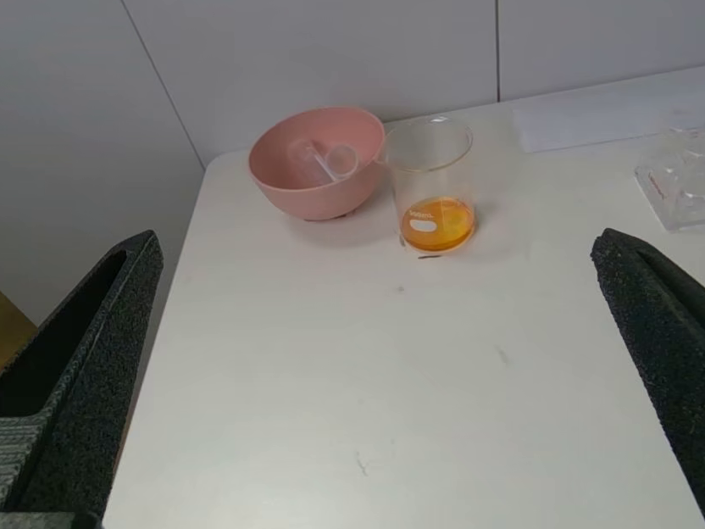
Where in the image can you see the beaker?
(430, 182)

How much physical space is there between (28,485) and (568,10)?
0.68 m

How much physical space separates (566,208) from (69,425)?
0.53 m

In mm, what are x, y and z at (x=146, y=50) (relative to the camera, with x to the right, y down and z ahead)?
(-241, -250, 629)

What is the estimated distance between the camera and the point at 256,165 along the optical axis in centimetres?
57.3

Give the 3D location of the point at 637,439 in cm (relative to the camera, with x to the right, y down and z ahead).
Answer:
(19.7, 12.1, 38.1)

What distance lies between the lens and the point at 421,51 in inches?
25.24

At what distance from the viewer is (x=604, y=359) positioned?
42.6 centimetres

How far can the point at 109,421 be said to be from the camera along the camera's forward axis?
8.9 cm

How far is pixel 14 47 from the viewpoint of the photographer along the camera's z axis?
607 mm

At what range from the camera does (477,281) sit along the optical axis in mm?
502

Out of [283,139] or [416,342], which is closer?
[416,342]

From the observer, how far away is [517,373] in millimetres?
433

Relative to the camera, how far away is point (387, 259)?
54.5cm

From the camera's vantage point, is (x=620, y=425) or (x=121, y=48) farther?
(x=121, y=48)

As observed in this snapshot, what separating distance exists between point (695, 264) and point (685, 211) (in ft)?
0.18

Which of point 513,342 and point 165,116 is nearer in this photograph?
point 513,342

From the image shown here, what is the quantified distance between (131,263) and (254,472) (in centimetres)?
35.8
